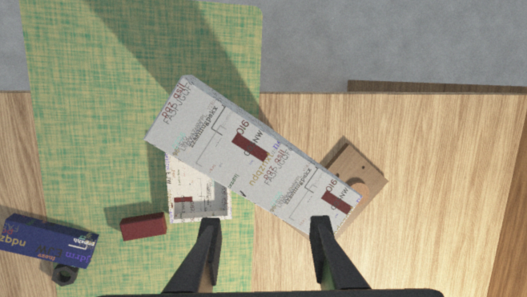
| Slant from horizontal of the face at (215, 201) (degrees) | 0° |
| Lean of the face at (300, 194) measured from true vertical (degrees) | 90° |
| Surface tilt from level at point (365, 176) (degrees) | 0° |
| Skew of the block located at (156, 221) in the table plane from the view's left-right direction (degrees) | 6° |
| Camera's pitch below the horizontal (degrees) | 74° |
